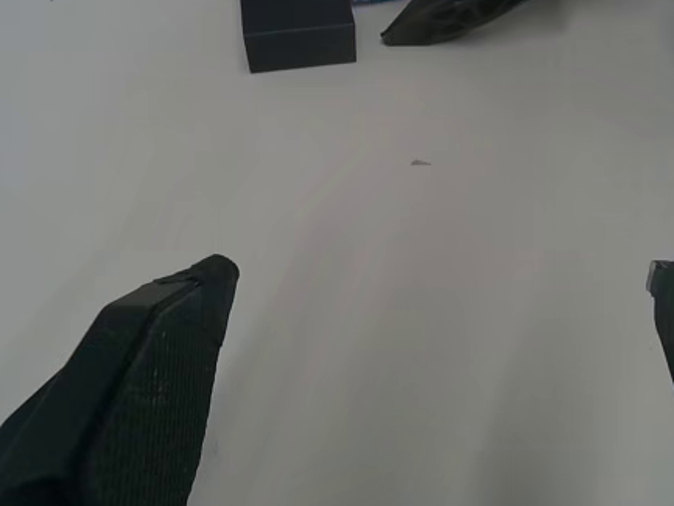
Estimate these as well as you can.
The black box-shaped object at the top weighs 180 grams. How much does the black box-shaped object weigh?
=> 180 grams
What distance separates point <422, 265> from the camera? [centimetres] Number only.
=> 21
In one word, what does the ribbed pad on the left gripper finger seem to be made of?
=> Rubber
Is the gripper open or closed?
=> The gripper is open.
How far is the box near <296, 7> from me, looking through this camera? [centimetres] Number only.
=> 26
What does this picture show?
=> A gripper's dark fingers reach over a mostly bare, pale surface, with a black box-shaped object and another dark object at the top edge.
